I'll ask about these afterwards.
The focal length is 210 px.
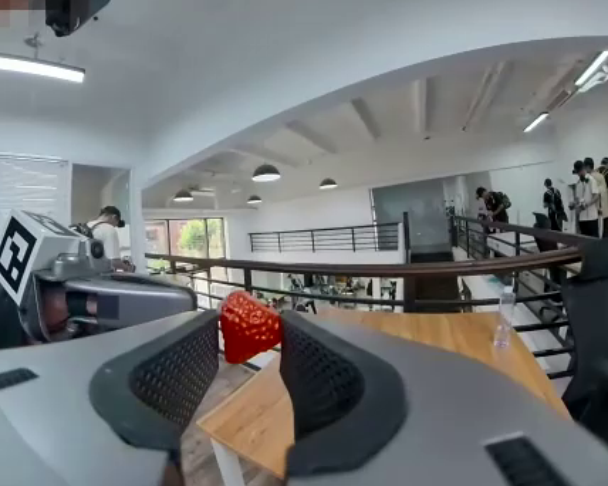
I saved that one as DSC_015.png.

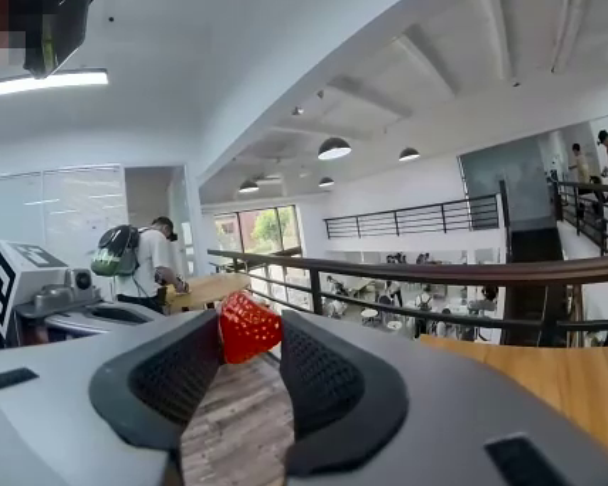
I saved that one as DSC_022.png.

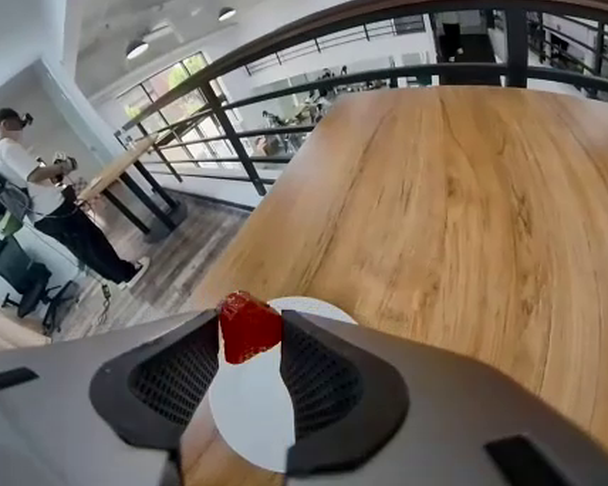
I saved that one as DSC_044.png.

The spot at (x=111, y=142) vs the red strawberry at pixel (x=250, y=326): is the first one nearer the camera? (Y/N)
N
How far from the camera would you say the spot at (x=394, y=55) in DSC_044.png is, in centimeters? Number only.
349
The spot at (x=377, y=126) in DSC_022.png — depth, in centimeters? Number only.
466
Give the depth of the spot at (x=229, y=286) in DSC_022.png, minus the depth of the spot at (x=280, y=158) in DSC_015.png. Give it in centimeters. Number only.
-332
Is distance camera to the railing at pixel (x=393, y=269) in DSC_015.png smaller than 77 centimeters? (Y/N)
N
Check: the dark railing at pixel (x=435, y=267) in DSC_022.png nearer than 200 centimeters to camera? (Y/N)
Y
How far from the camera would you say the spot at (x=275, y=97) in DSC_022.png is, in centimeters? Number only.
112
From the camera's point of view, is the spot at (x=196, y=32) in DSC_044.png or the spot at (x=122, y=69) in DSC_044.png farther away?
spot at (x=196, y=32) in DSC_044.png
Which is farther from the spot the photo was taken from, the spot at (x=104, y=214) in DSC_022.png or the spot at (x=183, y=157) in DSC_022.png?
spot at (x=183, y=157) in DSC_022.png
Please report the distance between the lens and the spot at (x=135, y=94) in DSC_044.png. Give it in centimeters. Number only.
343
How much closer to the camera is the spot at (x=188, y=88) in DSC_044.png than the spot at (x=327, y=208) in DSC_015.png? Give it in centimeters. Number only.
532
